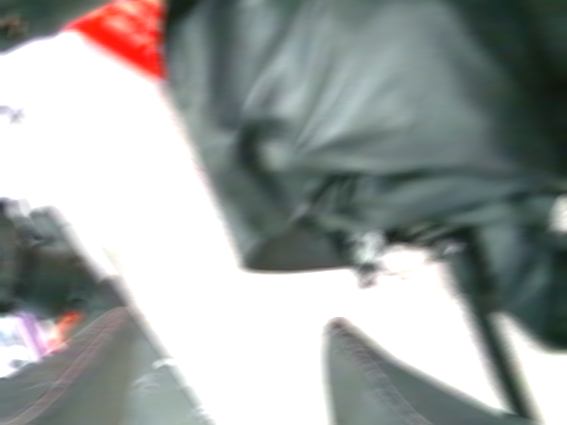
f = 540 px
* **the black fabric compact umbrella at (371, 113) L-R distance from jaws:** right: 1.2 inches
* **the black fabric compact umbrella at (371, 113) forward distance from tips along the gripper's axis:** 0.4 inches
